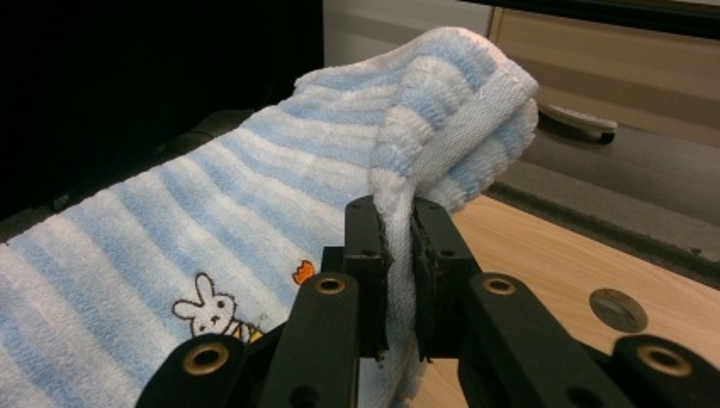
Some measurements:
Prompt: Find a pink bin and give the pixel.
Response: I can't see the pink bin here.

Prompt: Find the distance between pixel (381, 90) and the camera.
Response: The camera is separated from pixel (381, 90) by 6.3 inches.

Prompt: Find the towel and give the pixel.
Response: (255, 196)

Prompt: How far away from the viewer does pixel (321, 31) sit?
Response: The z-distance from the camera to pixel (321, 31) is 57.6 inches.

